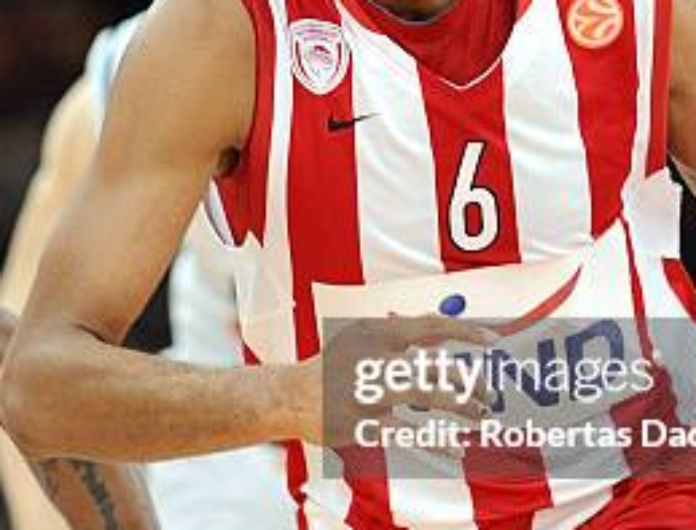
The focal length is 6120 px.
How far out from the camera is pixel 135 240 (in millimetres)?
8761

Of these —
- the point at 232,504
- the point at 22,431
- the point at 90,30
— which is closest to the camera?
the point at 22,431

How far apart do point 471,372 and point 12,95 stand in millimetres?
15826

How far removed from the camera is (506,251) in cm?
910

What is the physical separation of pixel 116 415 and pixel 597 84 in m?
1.02

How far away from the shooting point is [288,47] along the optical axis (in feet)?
29.6

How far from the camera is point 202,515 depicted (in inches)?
509

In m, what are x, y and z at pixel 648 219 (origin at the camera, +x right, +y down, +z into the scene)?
(0.46, -0.07, 9.38)

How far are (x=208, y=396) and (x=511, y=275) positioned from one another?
2.75ft

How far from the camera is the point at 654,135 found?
9210 millimetres

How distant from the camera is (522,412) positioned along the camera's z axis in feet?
29.7

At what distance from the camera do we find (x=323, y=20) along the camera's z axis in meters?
9.12

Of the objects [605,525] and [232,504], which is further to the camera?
[232,504]

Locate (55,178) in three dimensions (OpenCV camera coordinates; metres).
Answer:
(-0.60, -0.18, 12.62)

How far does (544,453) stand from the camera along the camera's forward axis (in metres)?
9.17

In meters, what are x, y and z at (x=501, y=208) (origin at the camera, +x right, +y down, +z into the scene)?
(0.23, -0.08, 9.07)

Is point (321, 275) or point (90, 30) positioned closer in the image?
point (321, 275)

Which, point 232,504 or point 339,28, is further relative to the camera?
point 232,504

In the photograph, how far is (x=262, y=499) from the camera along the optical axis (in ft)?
42.4

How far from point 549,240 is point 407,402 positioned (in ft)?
3.95

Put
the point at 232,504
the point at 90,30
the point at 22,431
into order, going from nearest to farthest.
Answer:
1. the point at 22,431
2. the point at 232,504
3. the point at 90,30

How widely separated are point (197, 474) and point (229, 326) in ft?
1.32

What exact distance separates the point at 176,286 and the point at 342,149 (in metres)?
4.06
